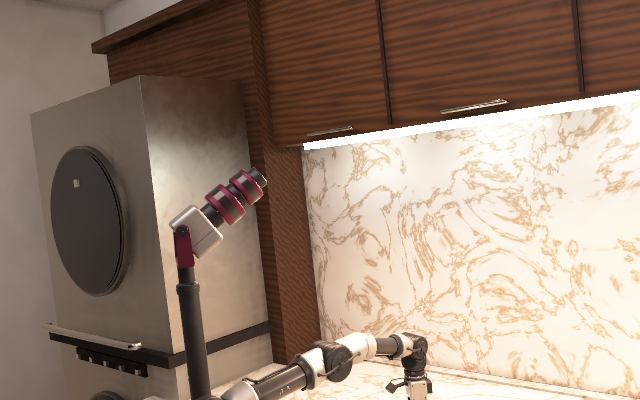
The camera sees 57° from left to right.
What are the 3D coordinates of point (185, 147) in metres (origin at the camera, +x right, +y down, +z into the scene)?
(-0.578, -0.225, 2.523)

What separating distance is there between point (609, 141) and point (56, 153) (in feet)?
8.148

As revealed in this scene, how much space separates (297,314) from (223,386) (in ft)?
1.586

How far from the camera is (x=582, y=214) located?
6.725ft

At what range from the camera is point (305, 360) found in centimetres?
150.5

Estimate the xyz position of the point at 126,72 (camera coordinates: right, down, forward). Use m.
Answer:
(-1.126, -0.742, 3.421)

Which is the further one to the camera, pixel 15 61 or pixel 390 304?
pixel 15 61

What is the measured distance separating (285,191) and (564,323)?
134.7 centimetres

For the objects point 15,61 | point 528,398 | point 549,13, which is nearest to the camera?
point 549,13

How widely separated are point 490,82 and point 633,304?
89.0 centimetres

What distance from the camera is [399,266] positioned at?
101.96 inches

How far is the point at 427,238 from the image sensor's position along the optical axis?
2479mm

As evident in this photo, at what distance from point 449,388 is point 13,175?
297.4 cm

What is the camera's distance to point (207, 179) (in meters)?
2.601

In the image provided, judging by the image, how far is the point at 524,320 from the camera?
223.3 cm

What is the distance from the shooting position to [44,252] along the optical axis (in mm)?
3844

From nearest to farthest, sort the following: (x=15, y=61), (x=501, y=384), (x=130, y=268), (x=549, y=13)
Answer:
(x=549, y=13)
(x=501, y=384)
(x=130, y=268)
(x=15, y=61)

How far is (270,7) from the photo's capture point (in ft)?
8.876

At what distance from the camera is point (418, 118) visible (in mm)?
2249

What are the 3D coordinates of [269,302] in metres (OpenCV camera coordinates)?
(-0.241, 0.490, 2.810)

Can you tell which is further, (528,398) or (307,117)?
(307,117)

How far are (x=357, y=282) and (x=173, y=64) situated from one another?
150.0 cm

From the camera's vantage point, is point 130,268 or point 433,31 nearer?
point 433,31
